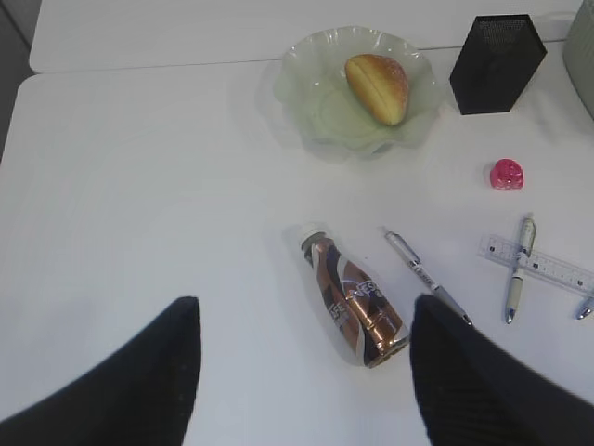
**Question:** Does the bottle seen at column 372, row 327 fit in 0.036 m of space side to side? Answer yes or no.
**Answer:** no

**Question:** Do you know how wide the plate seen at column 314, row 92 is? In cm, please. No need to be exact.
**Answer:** around 21 cm

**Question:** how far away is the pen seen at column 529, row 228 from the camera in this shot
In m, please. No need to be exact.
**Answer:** around 0.55 m

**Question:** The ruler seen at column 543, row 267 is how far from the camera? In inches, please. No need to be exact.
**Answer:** around 21 in

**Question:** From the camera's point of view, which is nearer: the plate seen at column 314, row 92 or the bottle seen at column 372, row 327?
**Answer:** the bottle

